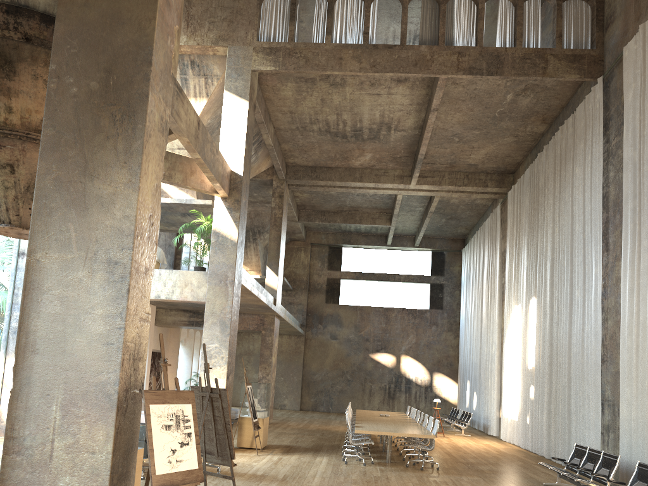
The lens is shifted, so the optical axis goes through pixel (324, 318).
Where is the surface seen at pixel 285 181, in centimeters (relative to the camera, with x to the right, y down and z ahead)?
(-140, -498, 2034)

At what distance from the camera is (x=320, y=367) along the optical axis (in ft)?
94.7

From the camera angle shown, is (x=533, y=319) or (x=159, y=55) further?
(x=533, y=319)

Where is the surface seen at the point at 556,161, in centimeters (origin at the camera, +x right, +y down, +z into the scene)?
(620, -417, 1482)

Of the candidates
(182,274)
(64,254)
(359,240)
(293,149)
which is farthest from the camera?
(359,240)

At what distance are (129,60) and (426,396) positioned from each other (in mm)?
24674

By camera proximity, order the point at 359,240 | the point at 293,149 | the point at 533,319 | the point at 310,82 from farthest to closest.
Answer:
the point at 359,240 → the point at 293,149 → the point at 533,319 → the point at 310,82

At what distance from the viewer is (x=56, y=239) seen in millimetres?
5573

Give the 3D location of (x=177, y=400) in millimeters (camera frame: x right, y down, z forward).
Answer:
(-1496, 844, 5680)

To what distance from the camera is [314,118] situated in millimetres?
16484

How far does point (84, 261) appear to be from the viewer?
553cm

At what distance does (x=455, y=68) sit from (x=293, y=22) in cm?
392

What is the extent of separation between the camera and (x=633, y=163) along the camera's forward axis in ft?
34.3

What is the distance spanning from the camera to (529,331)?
53.3ft

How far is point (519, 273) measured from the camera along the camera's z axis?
1774cm

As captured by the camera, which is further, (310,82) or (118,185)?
(310,82)

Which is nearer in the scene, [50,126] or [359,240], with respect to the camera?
[50,126]

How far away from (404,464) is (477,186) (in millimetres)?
11624

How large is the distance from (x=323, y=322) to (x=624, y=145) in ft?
64.0

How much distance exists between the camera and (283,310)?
72.7ft

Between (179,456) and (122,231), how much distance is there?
2303 mm

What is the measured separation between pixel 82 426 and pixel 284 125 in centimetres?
1366

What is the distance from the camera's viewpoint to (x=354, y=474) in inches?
407
